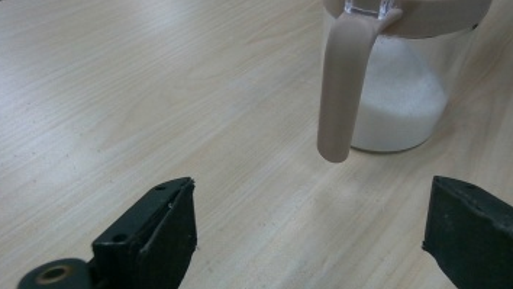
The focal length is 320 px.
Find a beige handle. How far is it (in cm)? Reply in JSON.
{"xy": [355, 29], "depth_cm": 11.9}
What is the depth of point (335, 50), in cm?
12.4
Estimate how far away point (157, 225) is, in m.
0.074
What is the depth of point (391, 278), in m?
0.147
